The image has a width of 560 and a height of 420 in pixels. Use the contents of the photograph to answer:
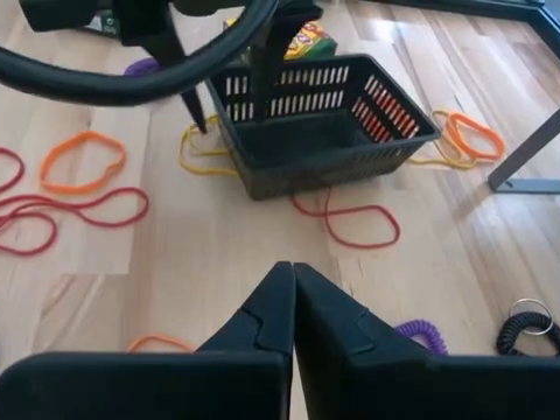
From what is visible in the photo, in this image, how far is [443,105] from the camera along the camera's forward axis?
1.368 feet

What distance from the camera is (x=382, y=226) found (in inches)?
11.89

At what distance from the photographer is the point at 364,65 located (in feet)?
1.138

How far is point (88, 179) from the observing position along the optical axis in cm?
27.2

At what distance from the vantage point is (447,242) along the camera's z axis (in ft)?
1.004

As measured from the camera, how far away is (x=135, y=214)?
264mm

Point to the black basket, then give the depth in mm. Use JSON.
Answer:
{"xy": [317, 111], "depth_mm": 365}

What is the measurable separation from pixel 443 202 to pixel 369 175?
0.070 metres

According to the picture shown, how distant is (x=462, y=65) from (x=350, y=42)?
0.144 m

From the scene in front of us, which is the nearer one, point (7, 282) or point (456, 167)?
point (7, 282)

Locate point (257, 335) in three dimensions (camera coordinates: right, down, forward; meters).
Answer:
(-0.004, 0.021, 0.063)

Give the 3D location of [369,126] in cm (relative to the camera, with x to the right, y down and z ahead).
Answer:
(8.3, -7.8, 35.9)

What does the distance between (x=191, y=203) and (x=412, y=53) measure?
13.80 inches

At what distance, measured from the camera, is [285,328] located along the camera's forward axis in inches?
2.63

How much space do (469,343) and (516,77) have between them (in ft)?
1.241

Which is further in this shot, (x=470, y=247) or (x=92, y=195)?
(x=470, y=247)

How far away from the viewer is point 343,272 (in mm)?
271

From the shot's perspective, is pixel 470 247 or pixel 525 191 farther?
pixel 525 191
